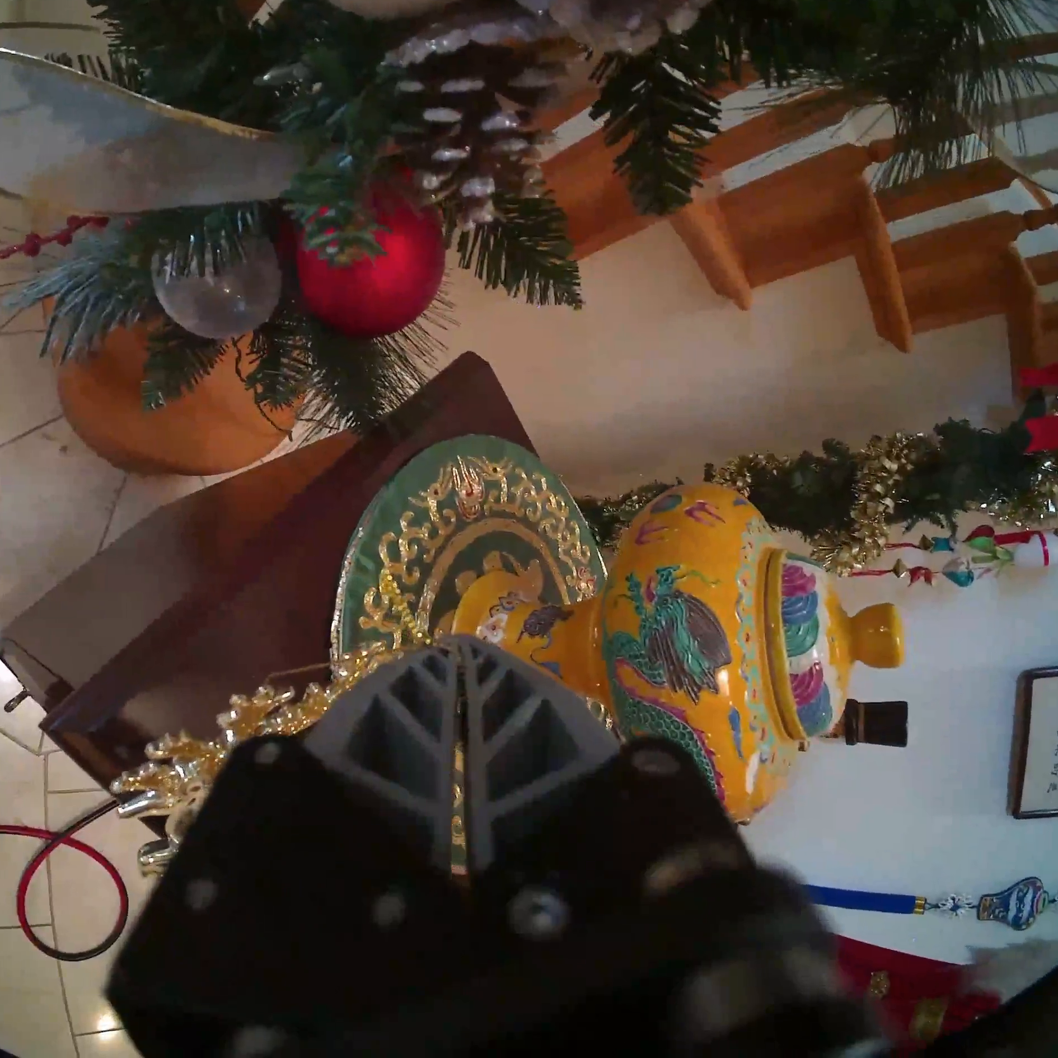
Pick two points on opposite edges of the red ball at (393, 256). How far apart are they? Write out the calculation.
Physical size ≈ 7.2 cm
Edge pixels: (309, 312), (440, 226)
Apparent size = sqrt((440 - 309)^2 + (312 - 226)^2) = 157 px
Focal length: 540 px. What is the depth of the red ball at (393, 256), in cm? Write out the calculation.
Distance from the camera = focal length * physical size / apparent size = 540 * 7.2 / 157 = 24.8 cm
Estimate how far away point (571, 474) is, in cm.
117.0
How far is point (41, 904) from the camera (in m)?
0.603
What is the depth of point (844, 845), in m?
1.067
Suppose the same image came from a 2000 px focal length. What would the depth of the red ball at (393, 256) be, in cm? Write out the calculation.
Distance from the camera = focal length * physical size / apparent size = 2000 * 7.2 / 157 = 91.7 cm
